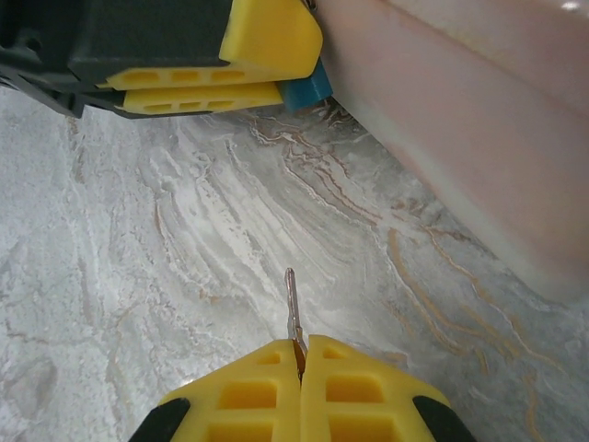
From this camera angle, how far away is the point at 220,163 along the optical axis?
20.2 cm

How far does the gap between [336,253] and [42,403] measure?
0.169m

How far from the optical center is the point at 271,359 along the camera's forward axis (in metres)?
0.080

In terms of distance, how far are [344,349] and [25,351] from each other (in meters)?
0.209

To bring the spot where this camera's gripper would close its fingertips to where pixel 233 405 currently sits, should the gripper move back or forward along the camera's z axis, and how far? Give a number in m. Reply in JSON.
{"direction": "back", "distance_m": 0.020}

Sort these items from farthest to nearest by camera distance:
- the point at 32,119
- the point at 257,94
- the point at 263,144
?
the point at 32,119 → the point at 263,144 → the point at 257,94

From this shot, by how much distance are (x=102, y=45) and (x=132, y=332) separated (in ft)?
0.453

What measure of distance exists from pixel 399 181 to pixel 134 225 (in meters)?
0.150

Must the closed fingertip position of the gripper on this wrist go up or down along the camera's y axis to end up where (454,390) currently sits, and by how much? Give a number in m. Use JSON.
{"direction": "down", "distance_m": 0.021}

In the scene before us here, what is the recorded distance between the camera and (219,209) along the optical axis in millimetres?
189

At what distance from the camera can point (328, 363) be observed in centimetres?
7.4

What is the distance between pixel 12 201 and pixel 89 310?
0.142 metres

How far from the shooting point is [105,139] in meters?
0.255

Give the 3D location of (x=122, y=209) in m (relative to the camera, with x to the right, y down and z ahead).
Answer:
(-0.105, -0.007, 0.218)

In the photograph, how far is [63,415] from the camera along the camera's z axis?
0.174m

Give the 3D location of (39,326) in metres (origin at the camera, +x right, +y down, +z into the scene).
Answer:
(-0.149, 0.061, 0.206)

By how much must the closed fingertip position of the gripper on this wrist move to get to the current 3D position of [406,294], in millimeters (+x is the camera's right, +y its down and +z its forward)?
(41, -8, 44)

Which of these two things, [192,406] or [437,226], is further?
[437,226]

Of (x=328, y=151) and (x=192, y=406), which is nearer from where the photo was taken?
(x=192, y=406)

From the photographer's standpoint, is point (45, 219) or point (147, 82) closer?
point (147, 82)

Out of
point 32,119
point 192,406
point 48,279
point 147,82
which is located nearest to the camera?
point 192,406

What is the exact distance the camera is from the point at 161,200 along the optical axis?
0.684 ft

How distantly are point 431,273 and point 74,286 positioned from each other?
0.195 meters

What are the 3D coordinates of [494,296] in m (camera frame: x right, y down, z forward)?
(0.070, 0.026, 0.126)

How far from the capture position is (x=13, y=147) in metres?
0.303

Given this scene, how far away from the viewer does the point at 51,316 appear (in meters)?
0.205

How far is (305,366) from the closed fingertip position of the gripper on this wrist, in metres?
0.019
